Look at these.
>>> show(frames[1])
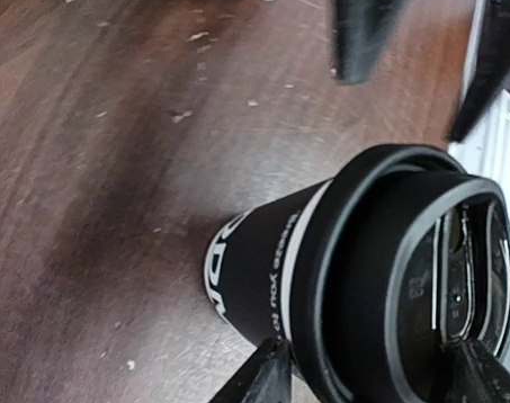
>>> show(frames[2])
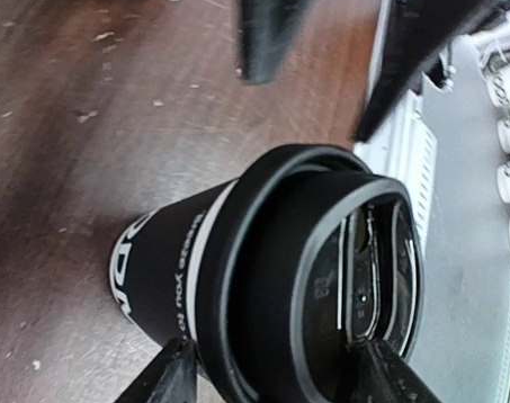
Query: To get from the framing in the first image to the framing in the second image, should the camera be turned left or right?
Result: Right
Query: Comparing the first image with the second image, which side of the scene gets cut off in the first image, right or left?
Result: Right
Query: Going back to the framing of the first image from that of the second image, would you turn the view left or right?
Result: Left
